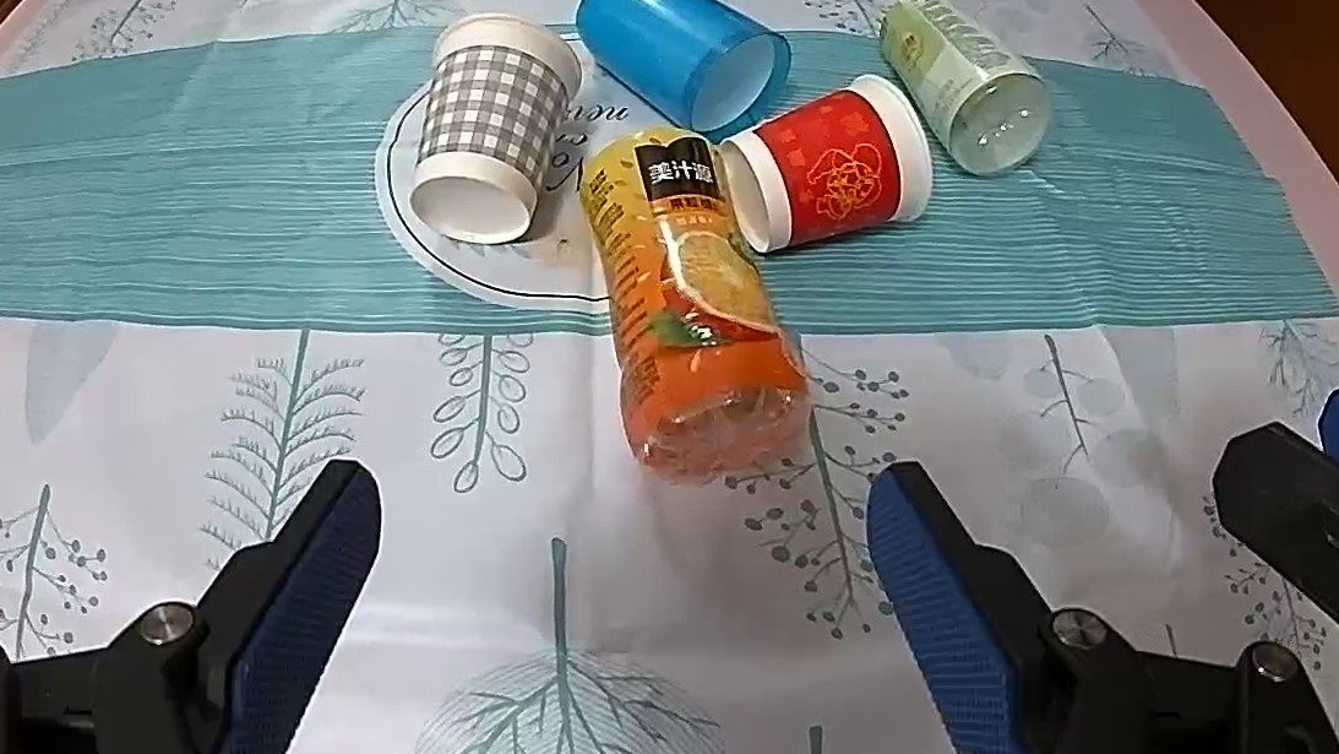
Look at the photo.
what is distance of the grey-checked paper cup at pixel (506, 77) to the camera
I need it in cm. No need to be exact.
31 centimeters

I need the width of the grey-checked paper cup at pixel (506, 77). I need it in cm. No need to be exact.
6 centimeters

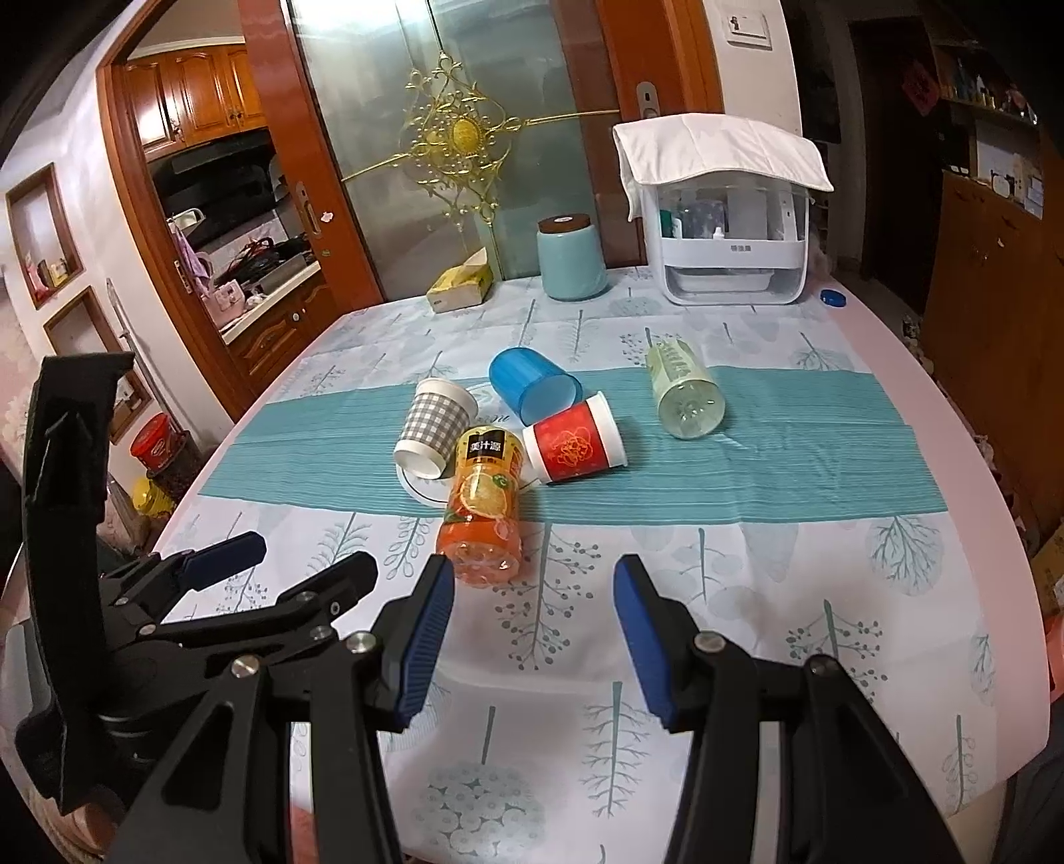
what is distance of the blue cup at pixel (523, 376) to the camera
I need it in cm. No need to be exact.
41 centimeters

I need the width of the red cup at pixel (578, 442). I need it in cm. No need to be exact.
8 centimeters

